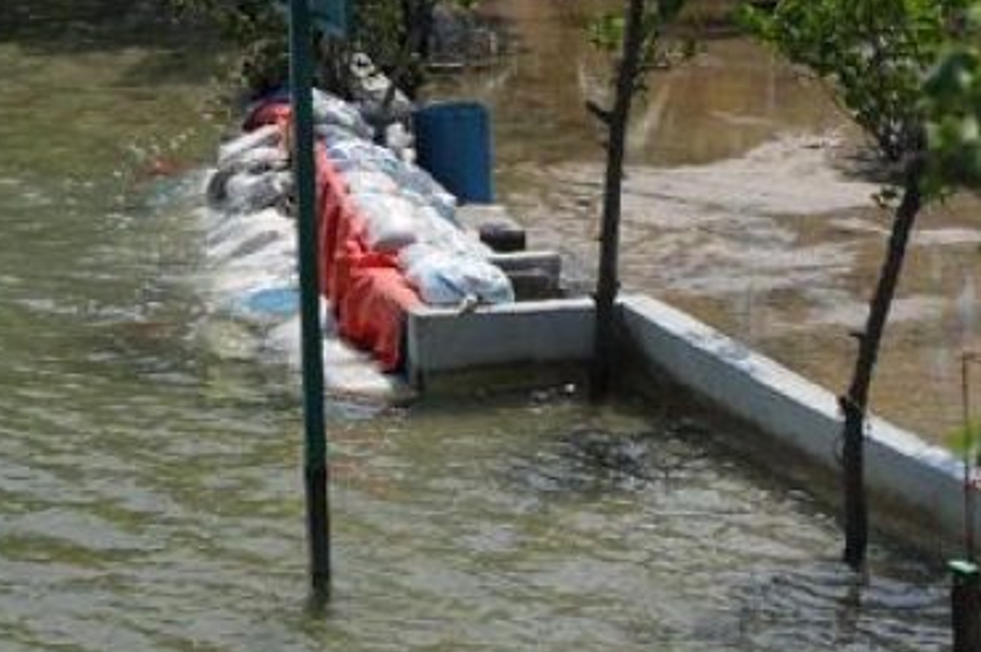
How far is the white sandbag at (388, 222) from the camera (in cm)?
1610.9
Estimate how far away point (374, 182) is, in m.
16.88
